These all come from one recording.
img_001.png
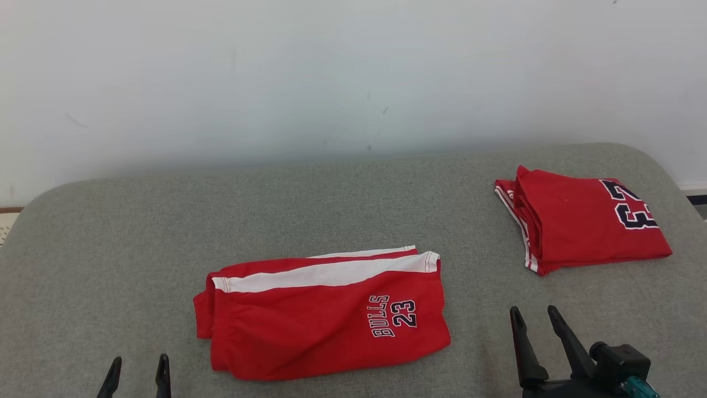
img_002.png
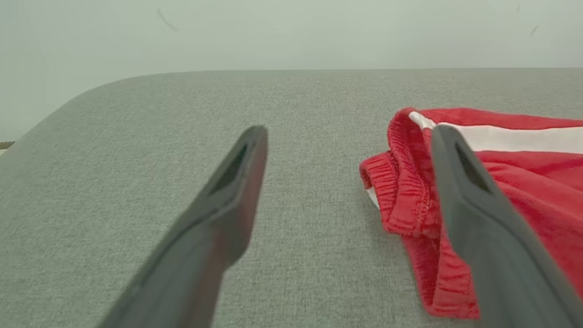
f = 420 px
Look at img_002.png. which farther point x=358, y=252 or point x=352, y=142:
Point x=352, y=142
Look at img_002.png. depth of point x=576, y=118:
12.4 in
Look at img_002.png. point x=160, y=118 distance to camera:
14.8 in
